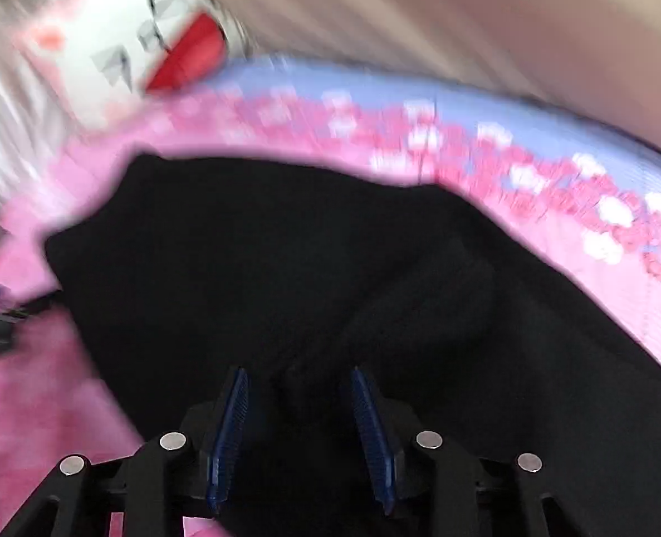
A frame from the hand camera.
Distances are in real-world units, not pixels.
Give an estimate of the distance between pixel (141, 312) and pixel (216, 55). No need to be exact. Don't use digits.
fifty-two centimetres
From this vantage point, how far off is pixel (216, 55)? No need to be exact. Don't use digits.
fifty-one centimetres
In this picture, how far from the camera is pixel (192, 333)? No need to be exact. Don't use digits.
eighteen centimetres
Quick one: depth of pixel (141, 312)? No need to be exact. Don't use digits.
twenty centimetres
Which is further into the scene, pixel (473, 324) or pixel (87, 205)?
pixel (87, 205)
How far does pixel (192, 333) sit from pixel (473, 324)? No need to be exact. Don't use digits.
fifteen centimetres
